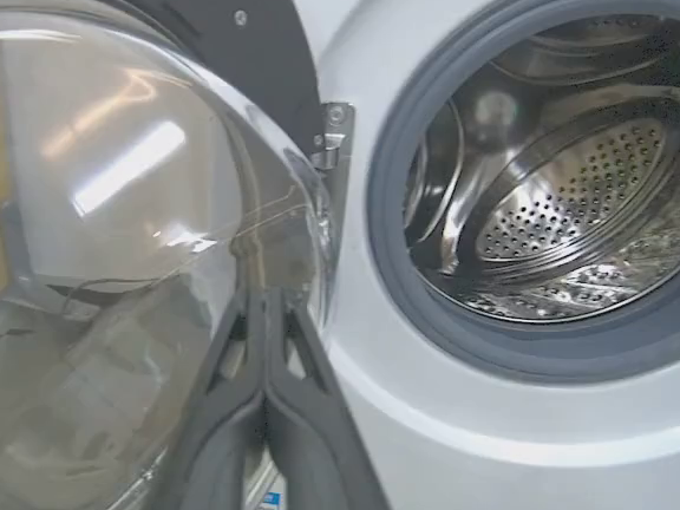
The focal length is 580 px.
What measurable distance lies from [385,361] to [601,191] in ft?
1.545

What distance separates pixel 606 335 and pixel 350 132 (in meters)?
0.297

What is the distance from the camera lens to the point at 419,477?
57.0 centimetres

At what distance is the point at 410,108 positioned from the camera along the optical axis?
444 mm

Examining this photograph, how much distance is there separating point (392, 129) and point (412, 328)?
0.594 feet

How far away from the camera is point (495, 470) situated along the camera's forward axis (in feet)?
1.831

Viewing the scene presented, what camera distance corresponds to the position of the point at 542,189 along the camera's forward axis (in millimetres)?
843

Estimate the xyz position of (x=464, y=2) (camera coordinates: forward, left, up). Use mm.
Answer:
(416, -85, 176)

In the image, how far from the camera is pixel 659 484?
0.553m

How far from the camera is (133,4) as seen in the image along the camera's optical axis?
24.8 centimetres

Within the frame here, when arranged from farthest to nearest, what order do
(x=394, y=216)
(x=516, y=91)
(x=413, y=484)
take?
1. (x=516, y=91)
2. (x=413, y=484)
3. (x=394, y=216)

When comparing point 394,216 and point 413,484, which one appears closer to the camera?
point 394,216

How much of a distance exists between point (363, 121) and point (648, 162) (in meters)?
0.535

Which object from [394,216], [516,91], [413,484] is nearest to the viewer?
[394,216]

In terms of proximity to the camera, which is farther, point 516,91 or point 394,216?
point 516,91

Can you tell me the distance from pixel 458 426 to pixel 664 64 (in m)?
0.532

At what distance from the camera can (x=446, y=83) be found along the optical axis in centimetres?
43.5

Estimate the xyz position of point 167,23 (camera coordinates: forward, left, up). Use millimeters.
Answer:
(266, 82, 109)

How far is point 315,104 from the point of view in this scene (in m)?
0.364

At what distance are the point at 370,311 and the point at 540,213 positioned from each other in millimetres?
436

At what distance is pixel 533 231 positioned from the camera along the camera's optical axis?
2.835 feet

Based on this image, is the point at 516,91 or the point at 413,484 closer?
the point at 413,484

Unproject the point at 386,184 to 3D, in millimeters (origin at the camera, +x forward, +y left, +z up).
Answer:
(470, -35, 55)
